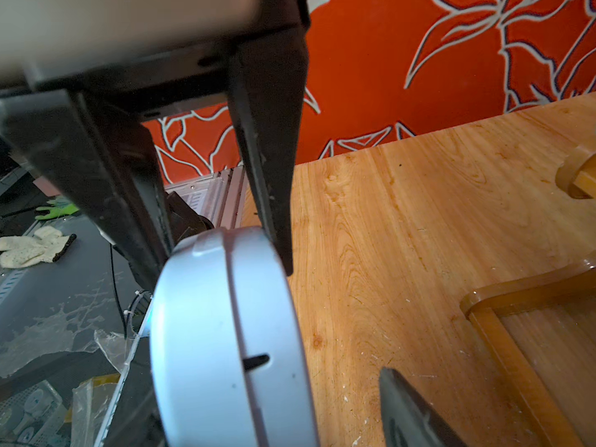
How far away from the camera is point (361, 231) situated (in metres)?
0.407

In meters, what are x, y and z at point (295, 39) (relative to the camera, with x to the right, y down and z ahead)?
(-0.001, -0.048, 0.079)

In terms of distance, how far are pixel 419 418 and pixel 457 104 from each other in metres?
0.620

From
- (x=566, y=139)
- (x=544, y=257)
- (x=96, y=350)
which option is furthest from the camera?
(x=566, y=139)

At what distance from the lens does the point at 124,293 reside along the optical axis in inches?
16.80

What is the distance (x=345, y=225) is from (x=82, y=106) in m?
0.375

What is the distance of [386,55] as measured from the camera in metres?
0.504

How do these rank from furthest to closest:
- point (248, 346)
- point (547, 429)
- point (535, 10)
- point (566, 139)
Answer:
point (535, 10), point (566, 139), point (547, 429), point (248, 346)

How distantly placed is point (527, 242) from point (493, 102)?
346mm

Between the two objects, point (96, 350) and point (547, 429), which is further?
point (96, 350)

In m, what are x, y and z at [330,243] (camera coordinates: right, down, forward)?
(0.045, 0.027, 0.403)

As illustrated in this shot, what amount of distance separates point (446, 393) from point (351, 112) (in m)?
0.465

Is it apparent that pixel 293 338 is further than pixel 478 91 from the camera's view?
No

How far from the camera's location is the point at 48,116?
67mm

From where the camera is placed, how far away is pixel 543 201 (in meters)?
0.374

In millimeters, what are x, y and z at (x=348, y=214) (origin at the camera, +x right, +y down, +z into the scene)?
(76, -13, 436)

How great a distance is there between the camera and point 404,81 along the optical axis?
1.750ft

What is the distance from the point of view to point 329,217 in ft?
1.449

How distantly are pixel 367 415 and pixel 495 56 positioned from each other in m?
0.580

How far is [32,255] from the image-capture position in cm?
54.4

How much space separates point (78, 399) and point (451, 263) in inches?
18.44

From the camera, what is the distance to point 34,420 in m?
0.314

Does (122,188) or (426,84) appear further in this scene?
(426,84)
